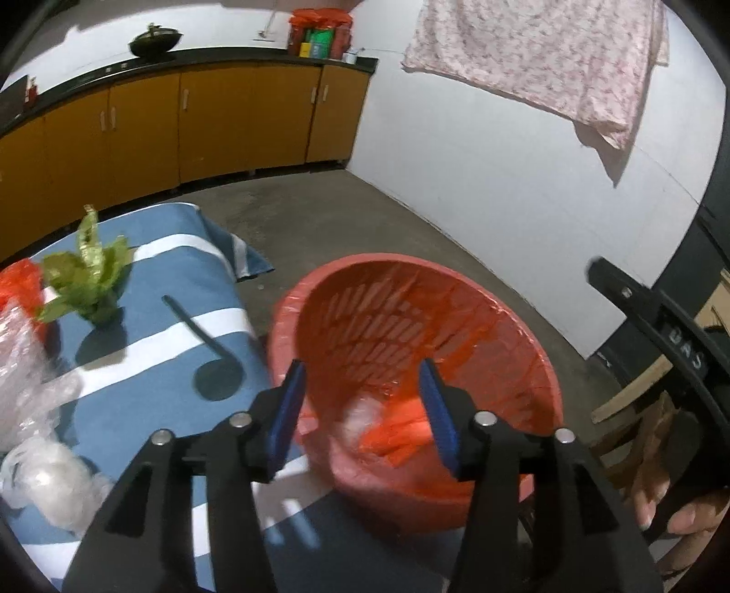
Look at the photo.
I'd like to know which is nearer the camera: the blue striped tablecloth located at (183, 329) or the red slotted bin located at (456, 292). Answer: the blue striped tablecloth
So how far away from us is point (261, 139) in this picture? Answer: 133.7 centimeters
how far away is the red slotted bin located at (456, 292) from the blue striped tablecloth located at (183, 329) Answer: 29.9 centimeters
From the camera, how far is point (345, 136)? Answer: 166.7 centimeters
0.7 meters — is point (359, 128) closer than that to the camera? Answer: no
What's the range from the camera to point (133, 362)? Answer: 15.2 centimeters
